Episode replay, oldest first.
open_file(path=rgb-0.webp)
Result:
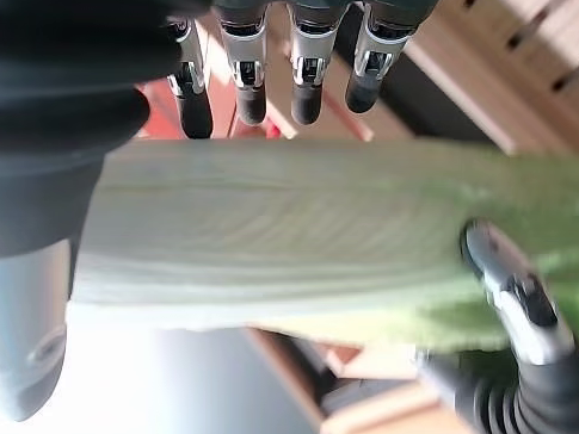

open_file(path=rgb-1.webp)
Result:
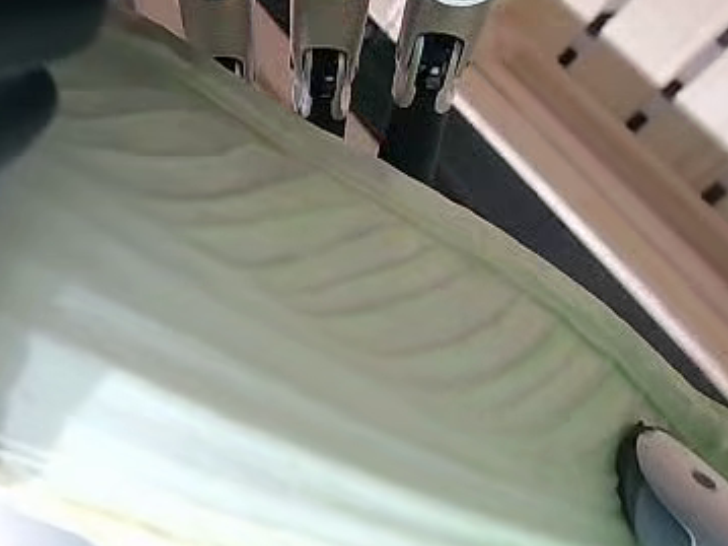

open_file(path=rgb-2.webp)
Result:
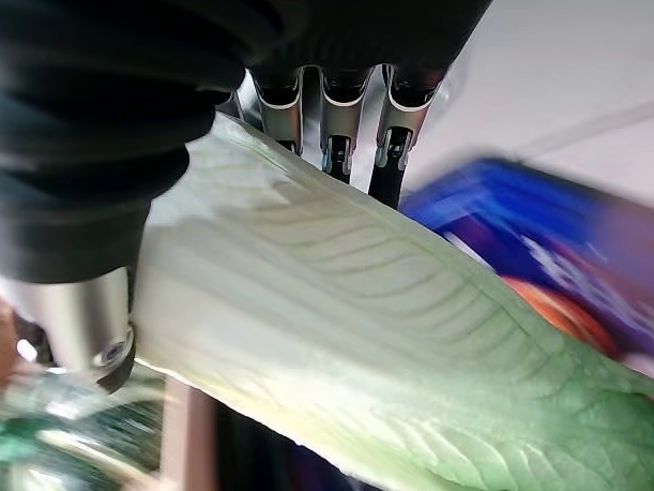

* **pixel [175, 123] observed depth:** 5.7 centimeters
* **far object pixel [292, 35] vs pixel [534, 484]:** pixel [534, 484]
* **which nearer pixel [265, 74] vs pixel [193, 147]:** pixel [265, 74]
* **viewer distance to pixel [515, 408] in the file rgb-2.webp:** 11.6 centimeters
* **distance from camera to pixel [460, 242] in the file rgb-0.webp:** 19.1 centimeters
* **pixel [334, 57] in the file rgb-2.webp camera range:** 7.4 centimeters
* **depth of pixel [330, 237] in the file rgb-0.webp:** 14.9 centimeters
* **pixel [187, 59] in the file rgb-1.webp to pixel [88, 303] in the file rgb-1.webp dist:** 4.7 centimeters
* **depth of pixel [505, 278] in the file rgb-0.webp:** 17.5 centimeters
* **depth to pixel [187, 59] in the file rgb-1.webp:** 10.9 centimeters
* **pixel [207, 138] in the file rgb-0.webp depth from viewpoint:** 14.8 centimeters
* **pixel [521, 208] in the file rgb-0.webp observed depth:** 21.1 centimeters
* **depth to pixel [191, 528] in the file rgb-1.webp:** 10.2 centimeters
